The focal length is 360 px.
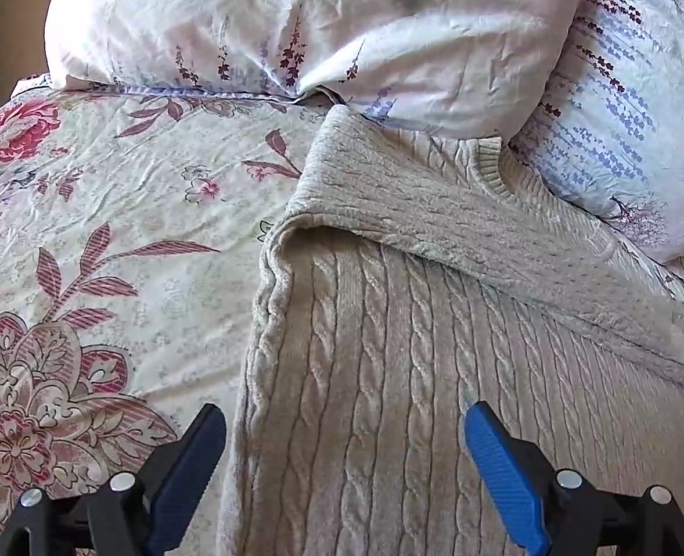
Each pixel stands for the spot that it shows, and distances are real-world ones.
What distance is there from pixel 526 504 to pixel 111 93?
41.2cm

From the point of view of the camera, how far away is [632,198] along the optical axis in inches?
12.71

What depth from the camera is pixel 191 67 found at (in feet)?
0.845

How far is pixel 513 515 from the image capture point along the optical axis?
6.6 centimetres

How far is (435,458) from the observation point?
134 mm

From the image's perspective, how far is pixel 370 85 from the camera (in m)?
0.275

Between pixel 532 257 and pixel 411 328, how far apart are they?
123mm

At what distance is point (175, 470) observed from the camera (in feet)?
0.233

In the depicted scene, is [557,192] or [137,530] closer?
[137,530]

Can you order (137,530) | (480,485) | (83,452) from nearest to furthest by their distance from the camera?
(137,530)
(83,452)
(480,485)

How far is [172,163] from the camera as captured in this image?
0.701ft

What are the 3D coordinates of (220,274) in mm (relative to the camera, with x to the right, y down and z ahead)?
(-59, -3, 167)

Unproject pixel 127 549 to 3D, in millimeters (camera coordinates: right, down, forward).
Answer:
(-41, 49, 43)

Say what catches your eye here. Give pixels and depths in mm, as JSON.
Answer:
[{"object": "floral bedspread", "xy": [58, 286], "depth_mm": 140}, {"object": "sweater", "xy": [407, 460], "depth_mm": 130}]

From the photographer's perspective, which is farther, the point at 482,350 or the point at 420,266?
the point at 420,266

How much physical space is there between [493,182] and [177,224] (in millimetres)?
277

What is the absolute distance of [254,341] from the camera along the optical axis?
0.139 meters

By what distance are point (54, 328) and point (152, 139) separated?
0.162 meters
